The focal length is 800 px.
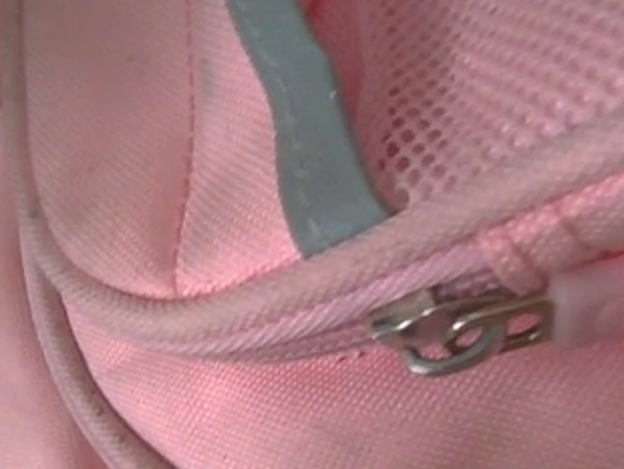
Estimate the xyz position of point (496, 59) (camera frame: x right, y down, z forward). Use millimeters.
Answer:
(16, -15, 72)

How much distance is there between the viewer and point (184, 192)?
0.091m

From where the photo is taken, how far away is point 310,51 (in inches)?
3.17

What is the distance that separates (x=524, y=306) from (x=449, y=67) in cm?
2.3

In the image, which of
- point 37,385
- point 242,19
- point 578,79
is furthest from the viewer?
point 37,385

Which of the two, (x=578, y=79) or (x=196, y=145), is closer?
(x=578, y=79)

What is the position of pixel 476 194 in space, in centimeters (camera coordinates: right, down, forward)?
(1.3, -0.3, 6.5)

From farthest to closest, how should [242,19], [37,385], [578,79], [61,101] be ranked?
[37,385] > [61,101] > [242,19] > [578,79]

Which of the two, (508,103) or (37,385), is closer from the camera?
(508,103)

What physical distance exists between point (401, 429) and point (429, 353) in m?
0.011

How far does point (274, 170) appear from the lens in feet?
0.263

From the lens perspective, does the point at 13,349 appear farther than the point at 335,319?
Yes

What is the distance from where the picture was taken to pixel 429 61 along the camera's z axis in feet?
0.252

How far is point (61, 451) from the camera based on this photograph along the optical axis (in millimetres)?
130

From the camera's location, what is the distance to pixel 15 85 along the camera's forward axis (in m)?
0.114

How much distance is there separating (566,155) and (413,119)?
17 mm

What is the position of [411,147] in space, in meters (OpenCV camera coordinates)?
(0.009, -0.008, 0.072)

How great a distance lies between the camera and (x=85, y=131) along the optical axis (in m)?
0.104

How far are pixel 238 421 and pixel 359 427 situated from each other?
0.015m

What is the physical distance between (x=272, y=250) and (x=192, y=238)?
0.041ft

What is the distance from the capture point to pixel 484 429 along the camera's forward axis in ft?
0.252

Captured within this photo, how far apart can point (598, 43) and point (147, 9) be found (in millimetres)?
61

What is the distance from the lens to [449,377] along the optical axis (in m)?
0.077
